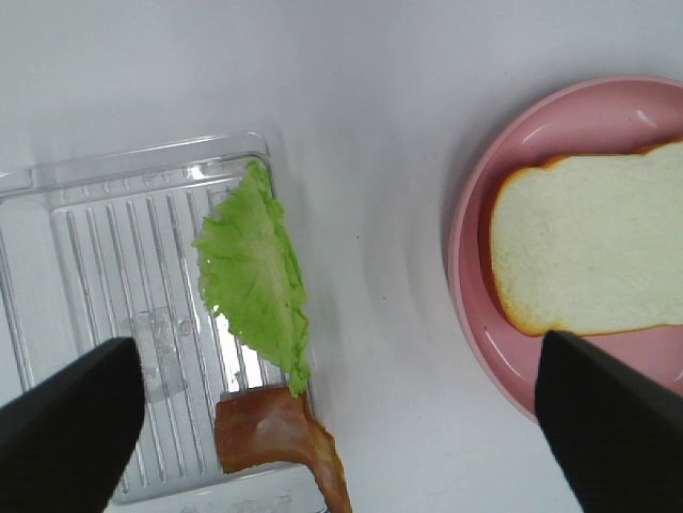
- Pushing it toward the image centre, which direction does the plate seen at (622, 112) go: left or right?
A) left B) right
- A) left
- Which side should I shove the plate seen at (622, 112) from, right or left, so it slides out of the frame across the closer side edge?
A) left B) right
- A) left
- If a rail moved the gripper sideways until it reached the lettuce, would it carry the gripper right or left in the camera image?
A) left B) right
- A) left
